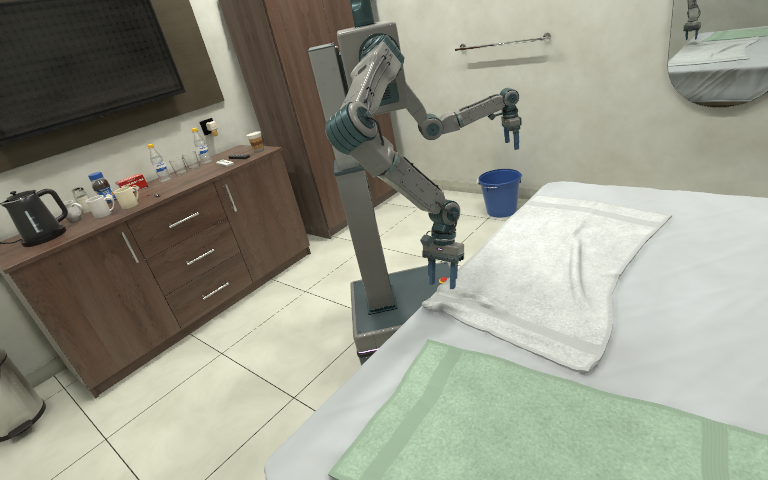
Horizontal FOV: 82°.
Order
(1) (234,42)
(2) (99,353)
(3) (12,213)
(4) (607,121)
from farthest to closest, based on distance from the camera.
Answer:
(1) (234,42) → (4) (607,121) → (2) (99,353) → (3) (12,213)

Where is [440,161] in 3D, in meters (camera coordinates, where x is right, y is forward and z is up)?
(0.454, 3.568, 0.631)

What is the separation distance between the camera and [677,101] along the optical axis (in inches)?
93.59

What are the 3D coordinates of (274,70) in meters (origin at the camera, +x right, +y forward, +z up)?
(-0.685, 2.775, 1.060)

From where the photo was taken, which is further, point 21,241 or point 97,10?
point 97,10

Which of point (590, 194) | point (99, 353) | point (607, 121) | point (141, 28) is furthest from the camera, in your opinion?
point (607, 121)

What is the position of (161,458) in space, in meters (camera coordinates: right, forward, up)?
(-0.903, 1.800, -0.887)

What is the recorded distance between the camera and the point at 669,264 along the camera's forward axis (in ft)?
4.15

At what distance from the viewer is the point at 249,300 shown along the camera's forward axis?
2742 mm

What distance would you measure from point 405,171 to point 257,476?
1284 mm

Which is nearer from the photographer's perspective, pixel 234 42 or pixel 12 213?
pixel 12 213

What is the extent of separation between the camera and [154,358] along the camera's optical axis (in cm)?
240.6

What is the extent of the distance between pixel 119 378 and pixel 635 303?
238.1 cm

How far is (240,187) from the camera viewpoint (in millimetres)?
2603

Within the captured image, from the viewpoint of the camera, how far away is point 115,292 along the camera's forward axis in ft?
7.14

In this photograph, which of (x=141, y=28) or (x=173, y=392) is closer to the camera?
(x=173, y=392)

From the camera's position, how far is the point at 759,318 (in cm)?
103.0

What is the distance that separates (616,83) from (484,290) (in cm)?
188.6

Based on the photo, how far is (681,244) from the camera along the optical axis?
1338 mm

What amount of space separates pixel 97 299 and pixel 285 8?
1919 millimetres

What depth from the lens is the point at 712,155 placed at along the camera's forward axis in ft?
7.85

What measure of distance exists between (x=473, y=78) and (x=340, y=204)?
1283 millimetres

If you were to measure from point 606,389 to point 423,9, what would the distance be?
2.84 meters
